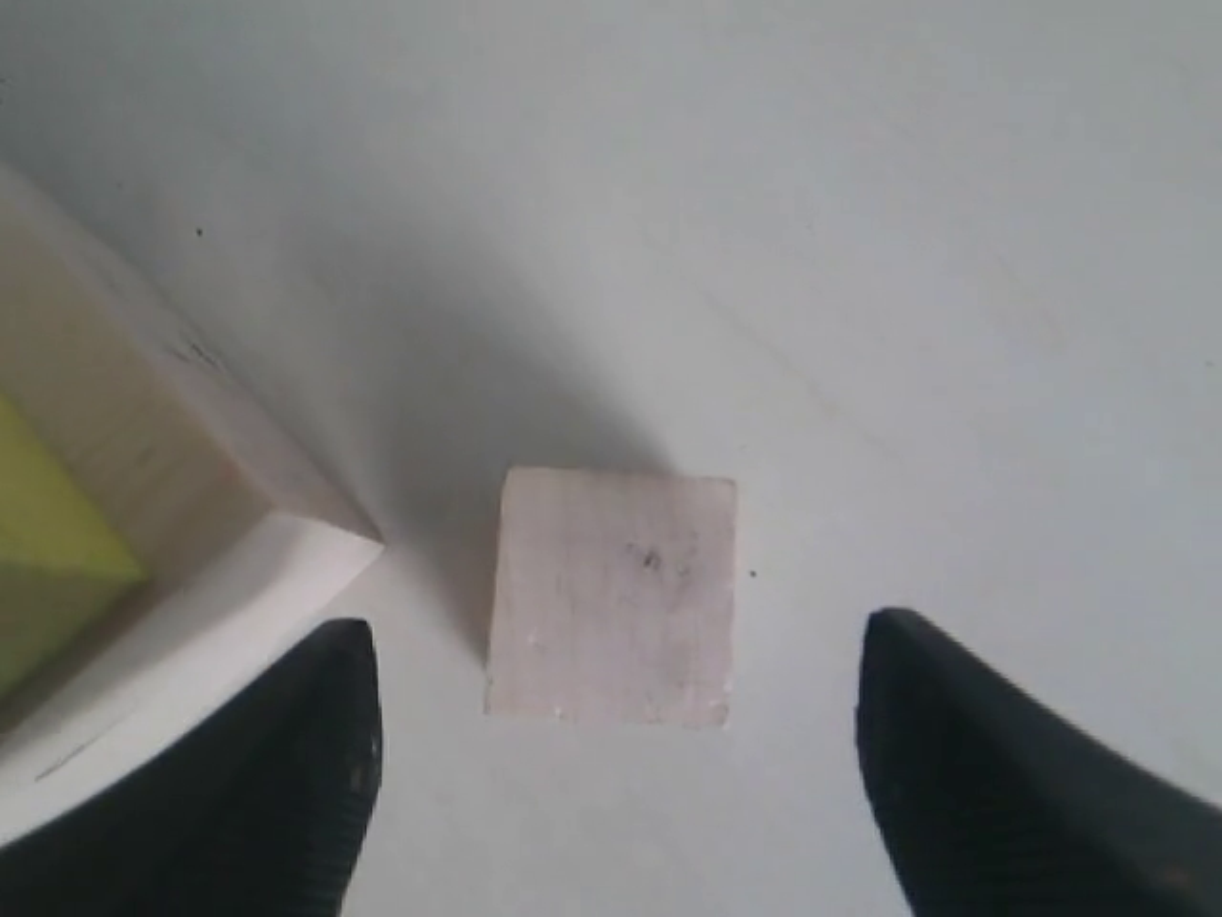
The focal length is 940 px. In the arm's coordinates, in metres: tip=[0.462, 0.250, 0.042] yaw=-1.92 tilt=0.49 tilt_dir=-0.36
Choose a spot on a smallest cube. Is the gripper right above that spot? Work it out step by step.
Smallest cube: at (613, 597)
Going straight down, the gripper lands at: (614, 660)
Gap right in the picture ≈ 0.000 m
Gap up in the picture ≈ 0.009 m
Picture right, in the arm's axes = (cos(yaw), sin(yaw)) = (cos(-1.92), sin(-1.92)) = (-0.342, -0.940)
Picture up, in the arm's axes = (-sin(yaw), cos(yaw)) = (0.940, -0.342)
Move = gap right × picture right + gap up × picture up = 0.000 × (-0.342, -0.940) + 0.009 × (0.940, -0.342) = (0.008, -0.003) m
New position = tip + move = (0.462, 0.250) + (0.008, -0.003) = (0.470, 0.247) m
Distance to move = √(0.008² + (-0.003)²) = 0.009 m
Lined up (within 0.02 m)? 0.009 < 0.02, so yes
